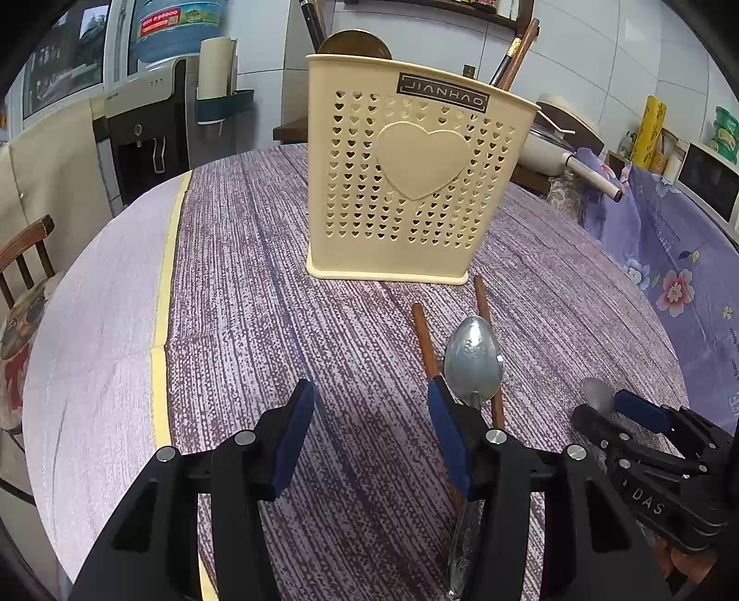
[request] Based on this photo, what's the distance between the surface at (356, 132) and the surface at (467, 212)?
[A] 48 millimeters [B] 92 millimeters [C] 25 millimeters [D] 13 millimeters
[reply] [B]
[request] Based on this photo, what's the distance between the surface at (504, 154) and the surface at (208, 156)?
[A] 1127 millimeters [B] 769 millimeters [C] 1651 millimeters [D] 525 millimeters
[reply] [B]
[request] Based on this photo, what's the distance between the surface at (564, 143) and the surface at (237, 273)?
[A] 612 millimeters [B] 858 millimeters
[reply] [B]
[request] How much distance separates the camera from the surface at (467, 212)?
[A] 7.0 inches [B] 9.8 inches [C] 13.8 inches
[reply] [A]
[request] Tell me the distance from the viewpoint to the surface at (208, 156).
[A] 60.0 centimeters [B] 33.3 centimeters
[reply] [A]
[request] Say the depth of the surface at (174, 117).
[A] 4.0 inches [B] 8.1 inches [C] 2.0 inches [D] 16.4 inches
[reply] [D]
